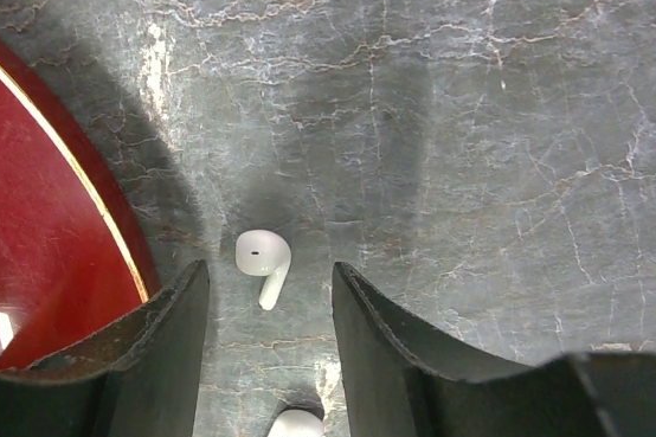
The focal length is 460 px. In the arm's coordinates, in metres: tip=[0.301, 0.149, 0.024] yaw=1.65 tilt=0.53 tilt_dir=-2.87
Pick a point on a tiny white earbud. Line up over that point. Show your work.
Tiny white earbud: at (297, 428)
Where the gripper would land: (270, 272)
Offset right in the image ≈ 0.009 m
Offset up in the image ≈ -0.072 m
Image right, in the arm's axes = (cos(yaw), sin(yaw)) = (cos(1.65), sin(1.65)) = (-0.079, 0.997)
Image up, in the arm's axes = (-sin(yaw), cos(yaw)) = (-0.997, -0.079)
Move = offset right × image right + offset up × image up = 0.009 × (-0.079, 0.997) + (-0.072) × (-0.997, -0.079) = (0.071, 0.015) m
New position = tip + move = (0.301, 0.149) + (0.071, 0.015) = (0.372, 0.164) m
Length of the move = √(0.071² + 0.015²) = 0.073 m
Lined up already (within 0.02 m)? 0.073 ≥ 0.02, so no
